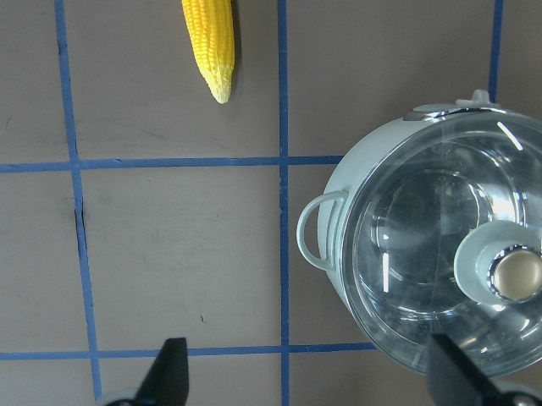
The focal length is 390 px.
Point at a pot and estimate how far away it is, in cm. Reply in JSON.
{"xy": [429, 207], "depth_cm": 42.4}
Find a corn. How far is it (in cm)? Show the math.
Location: (209, 21)
Edge pixels: (193, 52), (234, 49)
Size in the image = √((234 − 193)² + (52 − 49)²) = 41 px
Actual size ≈ 4.1 cm
Depth = focal length × actual size / size in the image = 390 × 4.1 / 41 = 39.0 cm
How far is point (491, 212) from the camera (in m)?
0.43
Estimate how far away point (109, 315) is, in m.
0.48
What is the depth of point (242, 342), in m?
0.49
